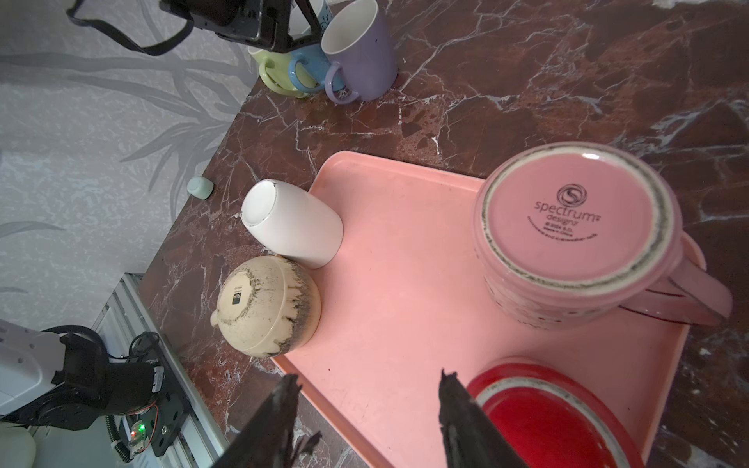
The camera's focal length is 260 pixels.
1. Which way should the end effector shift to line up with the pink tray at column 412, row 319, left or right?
Right.
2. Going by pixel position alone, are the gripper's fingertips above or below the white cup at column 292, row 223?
Below.
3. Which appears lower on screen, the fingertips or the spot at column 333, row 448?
The spot at column 333, row 448.
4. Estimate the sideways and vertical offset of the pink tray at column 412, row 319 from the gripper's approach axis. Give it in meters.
Right 0.044 m, down 0.100 m.
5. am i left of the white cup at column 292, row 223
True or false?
False.
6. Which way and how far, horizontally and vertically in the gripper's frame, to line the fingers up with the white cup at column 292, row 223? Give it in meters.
Left 0.079 m, down 0.025 m.
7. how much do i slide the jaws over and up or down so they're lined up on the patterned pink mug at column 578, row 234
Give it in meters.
Right 0.102 m, up 0.031 m.
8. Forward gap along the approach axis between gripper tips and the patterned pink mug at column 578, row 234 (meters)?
Around 0.053 m.
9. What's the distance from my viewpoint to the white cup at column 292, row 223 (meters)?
Around 0.277 m.
